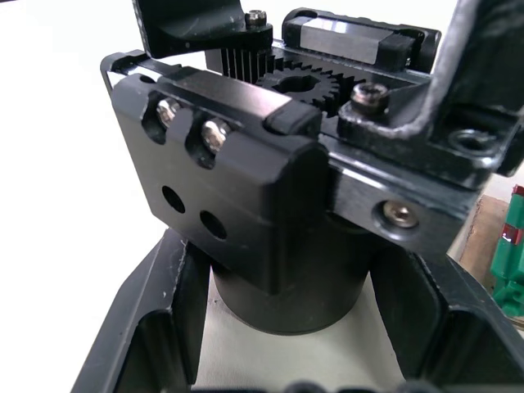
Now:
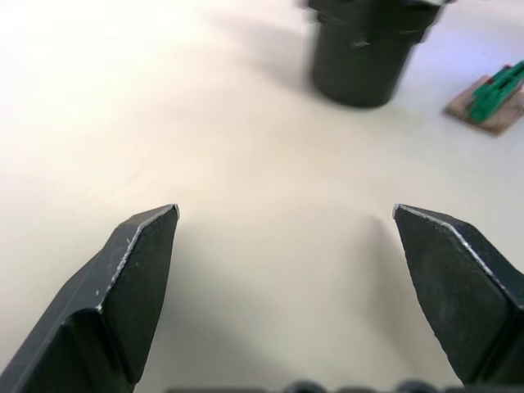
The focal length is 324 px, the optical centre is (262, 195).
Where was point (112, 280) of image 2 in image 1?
on the gripper
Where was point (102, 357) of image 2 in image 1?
on the gripper
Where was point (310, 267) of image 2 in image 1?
out of view
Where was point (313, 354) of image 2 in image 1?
out of view
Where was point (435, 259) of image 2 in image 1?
on the gripper
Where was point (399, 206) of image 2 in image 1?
out of view
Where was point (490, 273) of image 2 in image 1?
on the gripper
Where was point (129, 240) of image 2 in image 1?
on the gripper
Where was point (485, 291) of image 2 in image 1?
on the gripper
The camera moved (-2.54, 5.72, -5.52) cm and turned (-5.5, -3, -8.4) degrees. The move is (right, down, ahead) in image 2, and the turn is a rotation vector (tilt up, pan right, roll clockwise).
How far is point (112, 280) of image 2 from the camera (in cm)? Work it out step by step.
In image 1: it moves with the camera, so can't triangulate
Depth by eye ≈ 6.1 cm
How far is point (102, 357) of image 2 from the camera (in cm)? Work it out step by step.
In image 1: it moves with the camera, so can't triangulate
Depth by eye ≈ 6.0 cm
